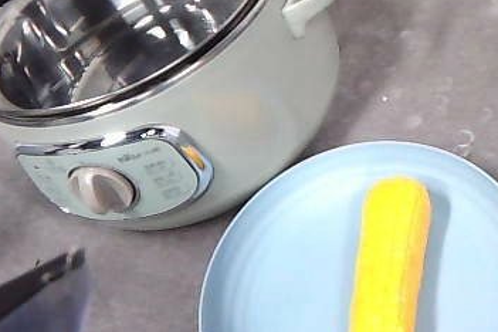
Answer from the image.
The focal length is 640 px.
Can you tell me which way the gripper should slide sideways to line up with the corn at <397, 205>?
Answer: Right.
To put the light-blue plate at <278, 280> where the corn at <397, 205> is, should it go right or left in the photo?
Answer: Right.
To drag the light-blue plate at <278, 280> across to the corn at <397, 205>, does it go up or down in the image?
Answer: Up.
